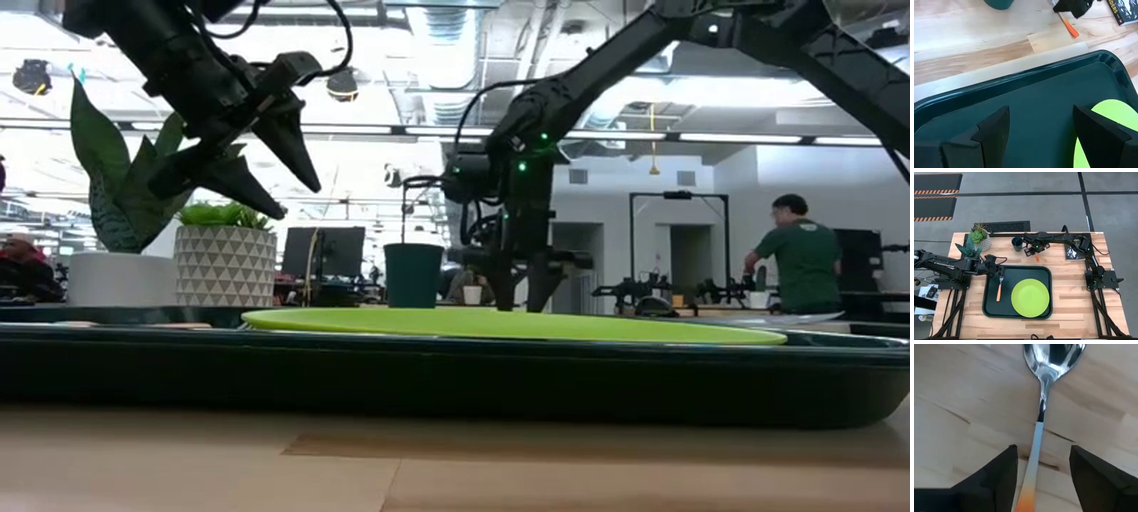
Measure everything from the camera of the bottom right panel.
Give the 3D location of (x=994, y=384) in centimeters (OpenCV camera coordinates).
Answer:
(-1.9, -2.6, 10.6)

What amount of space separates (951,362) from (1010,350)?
3.5 cm

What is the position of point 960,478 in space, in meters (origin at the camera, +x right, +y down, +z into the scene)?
(-0.043, 0.033, 0.118)

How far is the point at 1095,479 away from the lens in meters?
0.073

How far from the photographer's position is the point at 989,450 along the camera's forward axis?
11.4cm

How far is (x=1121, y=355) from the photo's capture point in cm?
10.2

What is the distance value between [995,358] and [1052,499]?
0.097 metres

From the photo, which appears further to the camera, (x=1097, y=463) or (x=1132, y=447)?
(x=1132, y=447)

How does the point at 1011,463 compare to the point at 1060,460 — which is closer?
the point at 1011,463

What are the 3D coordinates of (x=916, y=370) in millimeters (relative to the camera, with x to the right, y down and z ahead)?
(-65, -34, 105)

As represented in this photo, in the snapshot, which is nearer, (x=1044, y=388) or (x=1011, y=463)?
(x=1011, y=463)

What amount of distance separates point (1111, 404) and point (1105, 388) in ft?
0.034

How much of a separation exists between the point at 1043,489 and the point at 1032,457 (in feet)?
0.076

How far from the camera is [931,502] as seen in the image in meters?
0.036

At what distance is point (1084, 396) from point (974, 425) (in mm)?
70

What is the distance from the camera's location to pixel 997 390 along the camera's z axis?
0.350 ft

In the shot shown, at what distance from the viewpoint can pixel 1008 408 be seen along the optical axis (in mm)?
109

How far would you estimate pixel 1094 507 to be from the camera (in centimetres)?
7.5

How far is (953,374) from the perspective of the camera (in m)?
0.105

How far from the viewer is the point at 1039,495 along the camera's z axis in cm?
12.0
